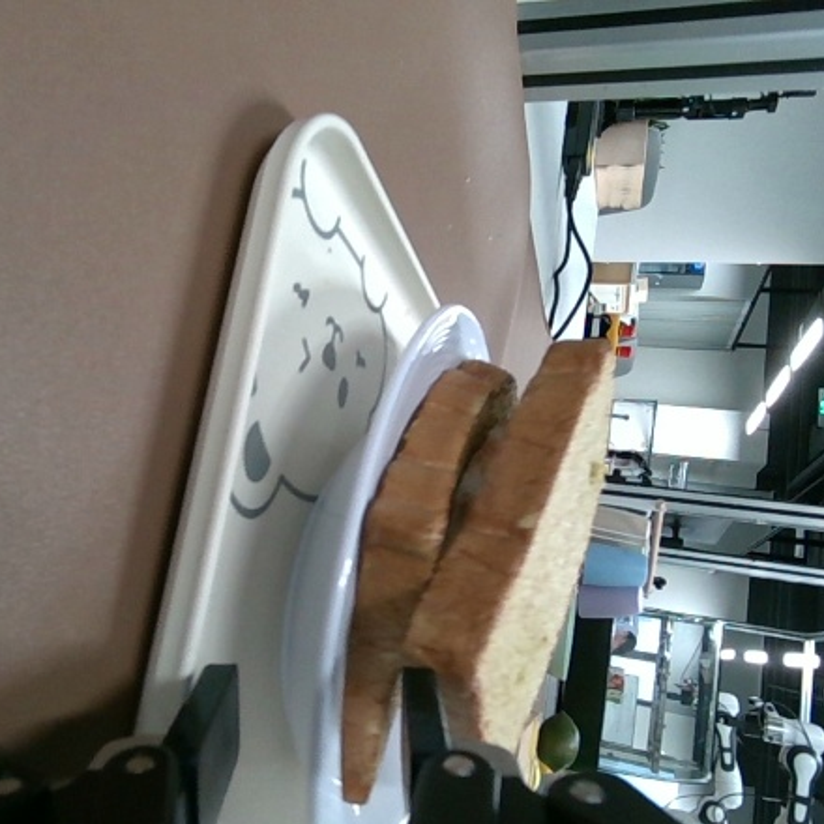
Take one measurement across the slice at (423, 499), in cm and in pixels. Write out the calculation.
True span: about 12.0 cm
Edges: (342, 723), (475, 360)
Apparent span = sqrt((475 - 342)^2 + (723 - 360)^2) = 387 px
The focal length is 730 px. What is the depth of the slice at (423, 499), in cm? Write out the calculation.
Distance = focal length * true span / apparent span = 730 * 12.0 / 387 = 22.6 cm
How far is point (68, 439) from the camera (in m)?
0.135
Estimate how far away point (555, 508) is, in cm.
20.8
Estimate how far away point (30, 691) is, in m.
0.132
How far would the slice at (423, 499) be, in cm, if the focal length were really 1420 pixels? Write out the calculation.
Distance = focal length * true span / apparent span = 1420 * 12.0 / 387 = 44.0 cm
